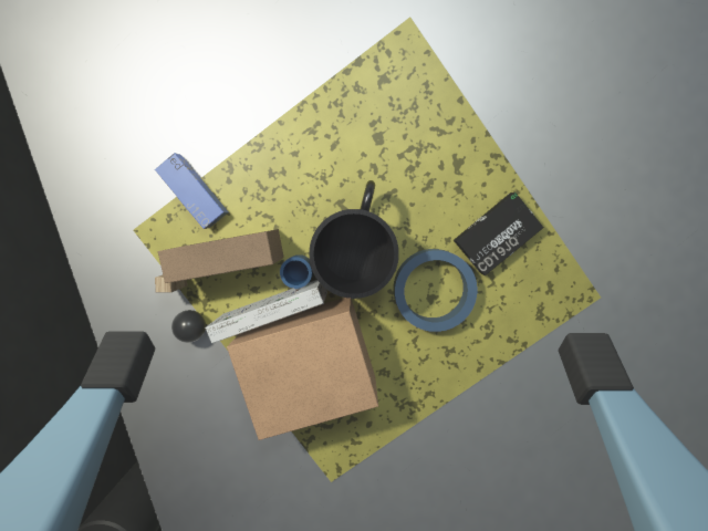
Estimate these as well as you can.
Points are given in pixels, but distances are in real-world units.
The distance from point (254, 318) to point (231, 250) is 3 inches.
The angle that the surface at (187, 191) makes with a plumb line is 90 degrees.
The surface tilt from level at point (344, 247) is 0 degrees.
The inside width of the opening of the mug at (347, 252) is 3 inches.
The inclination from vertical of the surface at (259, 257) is 90 degrees.
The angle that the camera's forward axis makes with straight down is 7 degrees.
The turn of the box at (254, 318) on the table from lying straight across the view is 20 degrees.
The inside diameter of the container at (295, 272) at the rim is 1 inch.
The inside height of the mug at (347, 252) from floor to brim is 4 inches.
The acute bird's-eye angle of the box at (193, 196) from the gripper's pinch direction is 51 degrees.
